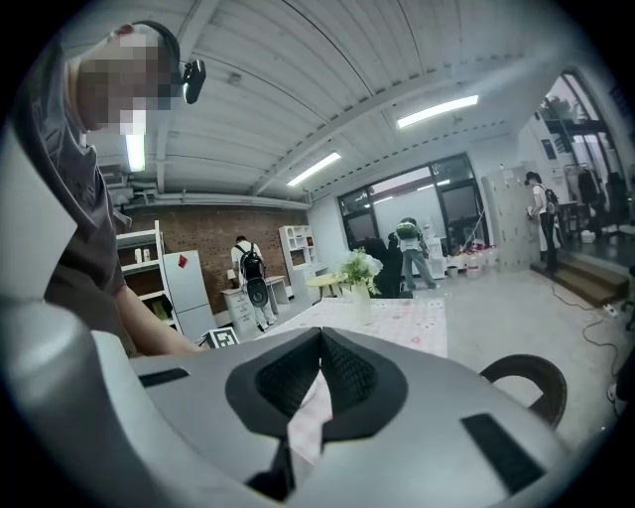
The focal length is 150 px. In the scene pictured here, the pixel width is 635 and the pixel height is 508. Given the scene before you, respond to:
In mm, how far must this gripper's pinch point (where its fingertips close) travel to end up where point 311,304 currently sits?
3135

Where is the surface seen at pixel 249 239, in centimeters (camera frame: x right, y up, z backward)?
(-160.3, 34.7, -319.9)

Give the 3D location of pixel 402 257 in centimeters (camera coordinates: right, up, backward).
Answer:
(65.8, -2.1, -111.4)

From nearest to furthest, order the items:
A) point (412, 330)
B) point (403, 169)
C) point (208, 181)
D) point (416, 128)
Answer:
point (412, 330) → point (416, 128) → point (208, 181) → point (403, 169)

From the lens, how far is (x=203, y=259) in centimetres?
242.6

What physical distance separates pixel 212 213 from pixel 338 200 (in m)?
3.269

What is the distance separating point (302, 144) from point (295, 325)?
101.66 inches

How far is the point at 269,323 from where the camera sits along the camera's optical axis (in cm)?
239.8

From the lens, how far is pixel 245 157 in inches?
82.87

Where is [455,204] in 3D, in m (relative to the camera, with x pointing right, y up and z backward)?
(2.933, 1.084, -2.495)

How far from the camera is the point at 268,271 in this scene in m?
3.438

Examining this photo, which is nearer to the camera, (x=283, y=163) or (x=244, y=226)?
(x=283, y=163)

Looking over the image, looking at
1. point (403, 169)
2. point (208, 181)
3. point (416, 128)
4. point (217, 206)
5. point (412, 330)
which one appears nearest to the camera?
point (412, 330)

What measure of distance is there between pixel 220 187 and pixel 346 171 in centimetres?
296.7

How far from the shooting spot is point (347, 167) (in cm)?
325.7

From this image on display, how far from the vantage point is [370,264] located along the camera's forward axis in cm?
50.3

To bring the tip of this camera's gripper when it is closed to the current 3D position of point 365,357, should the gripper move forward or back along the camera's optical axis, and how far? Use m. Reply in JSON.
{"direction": "back", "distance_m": 0.038}

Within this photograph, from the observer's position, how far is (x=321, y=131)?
73.16 inches

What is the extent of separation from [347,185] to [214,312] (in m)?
4.301

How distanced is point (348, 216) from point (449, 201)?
8.505 ft

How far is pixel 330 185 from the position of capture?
4033 millimetres

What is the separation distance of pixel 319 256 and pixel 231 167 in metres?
3.280

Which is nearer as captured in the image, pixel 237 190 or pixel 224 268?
pixel 224 268

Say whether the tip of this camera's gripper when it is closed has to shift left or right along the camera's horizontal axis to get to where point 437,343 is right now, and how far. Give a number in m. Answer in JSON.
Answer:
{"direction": "right", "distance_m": 0.353}

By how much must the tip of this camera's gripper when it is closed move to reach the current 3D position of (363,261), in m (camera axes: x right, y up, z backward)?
(0.166, 0.029, -0.429)

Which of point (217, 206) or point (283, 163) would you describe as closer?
point (283, 163)

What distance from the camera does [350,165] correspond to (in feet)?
10.390
